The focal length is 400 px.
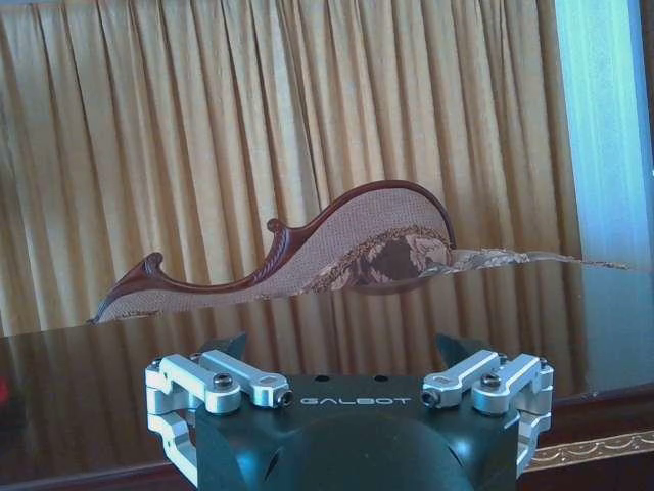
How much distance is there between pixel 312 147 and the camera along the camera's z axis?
2.307 metres

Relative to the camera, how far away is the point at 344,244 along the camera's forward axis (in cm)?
174.3

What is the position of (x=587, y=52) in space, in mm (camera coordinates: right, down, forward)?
(1196, -882, 1796)

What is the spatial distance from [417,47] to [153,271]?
1.913m

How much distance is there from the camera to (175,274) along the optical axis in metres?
2.279

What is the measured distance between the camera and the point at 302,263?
177.1 centimetres

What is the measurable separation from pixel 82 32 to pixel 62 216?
1029 mm

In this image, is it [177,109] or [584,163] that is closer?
[584,163]

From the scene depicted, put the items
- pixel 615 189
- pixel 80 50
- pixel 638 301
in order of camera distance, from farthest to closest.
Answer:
pixel 80 50
pixel 615 189
pixel 638 301

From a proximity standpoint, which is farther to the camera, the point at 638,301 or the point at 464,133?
the point at 464,133

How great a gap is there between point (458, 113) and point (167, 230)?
1827 millimetres

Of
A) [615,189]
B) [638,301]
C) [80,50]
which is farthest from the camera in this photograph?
[80,50]

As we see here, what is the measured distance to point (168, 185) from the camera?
2.282 m

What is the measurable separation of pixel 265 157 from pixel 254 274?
77.1 cm

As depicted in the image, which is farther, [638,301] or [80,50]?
[80,50]

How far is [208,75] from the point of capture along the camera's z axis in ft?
7.411

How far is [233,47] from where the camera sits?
225.4cm

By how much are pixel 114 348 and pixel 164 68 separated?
86.00 inches

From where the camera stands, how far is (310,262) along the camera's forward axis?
1.759m

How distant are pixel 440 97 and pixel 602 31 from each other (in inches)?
32.50

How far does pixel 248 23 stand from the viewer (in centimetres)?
224.1

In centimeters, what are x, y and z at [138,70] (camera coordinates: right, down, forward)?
(-103.5, -99.8, 223.1)

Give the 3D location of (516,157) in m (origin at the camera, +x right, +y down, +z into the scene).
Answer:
(1.172, -0.548, 2.406)
